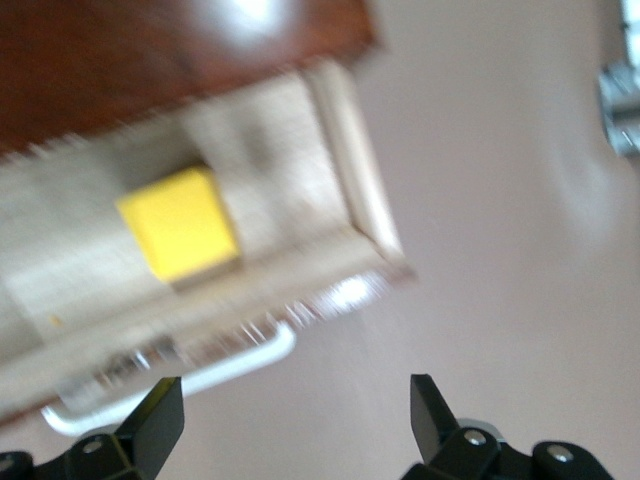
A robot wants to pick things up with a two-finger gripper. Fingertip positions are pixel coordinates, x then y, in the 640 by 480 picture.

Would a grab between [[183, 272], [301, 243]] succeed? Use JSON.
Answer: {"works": false, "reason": "finger_hits_object"}

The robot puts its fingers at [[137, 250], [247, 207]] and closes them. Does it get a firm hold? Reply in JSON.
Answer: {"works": true}

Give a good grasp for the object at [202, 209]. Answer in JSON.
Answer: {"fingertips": [[132, 240], [243, 199]]}

